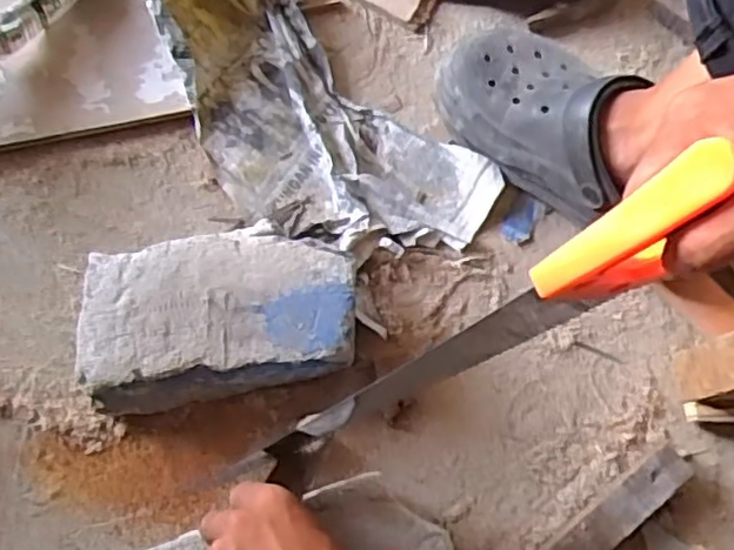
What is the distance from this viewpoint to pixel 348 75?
0.673 meters

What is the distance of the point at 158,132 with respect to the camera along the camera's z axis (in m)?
0.655

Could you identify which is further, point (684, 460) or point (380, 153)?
point (380, 153)

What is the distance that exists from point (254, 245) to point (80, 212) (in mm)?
187

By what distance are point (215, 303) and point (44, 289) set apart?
18.1 cm

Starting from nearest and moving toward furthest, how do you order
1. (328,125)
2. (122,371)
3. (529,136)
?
(122,371), (529,136), (328,125)

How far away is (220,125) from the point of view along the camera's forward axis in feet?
2.126

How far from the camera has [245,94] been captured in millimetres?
660

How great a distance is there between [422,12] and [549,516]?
454 millimetres

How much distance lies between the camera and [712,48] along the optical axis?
476 millimetres

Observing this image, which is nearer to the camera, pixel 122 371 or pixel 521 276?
pixel 122 371

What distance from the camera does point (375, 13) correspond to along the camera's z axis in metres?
0.687

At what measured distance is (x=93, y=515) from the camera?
1.880 ft

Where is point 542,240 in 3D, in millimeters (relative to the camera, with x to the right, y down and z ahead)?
(152, -30, 637)

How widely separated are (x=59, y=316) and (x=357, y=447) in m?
0.270

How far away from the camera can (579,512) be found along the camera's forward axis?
0.565m

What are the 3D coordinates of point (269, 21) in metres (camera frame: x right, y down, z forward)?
(-0.088, -0.230, 0.668)

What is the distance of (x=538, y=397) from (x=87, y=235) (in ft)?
1.326

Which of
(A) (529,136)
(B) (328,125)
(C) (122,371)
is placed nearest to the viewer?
(C) (122,371)

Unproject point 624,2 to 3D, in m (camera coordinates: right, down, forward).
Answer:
(0.240, -0.254, 0.688)

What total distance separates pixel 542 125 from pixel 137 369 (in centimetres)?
35.8

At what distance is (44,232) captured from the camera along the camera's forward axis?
0.636m
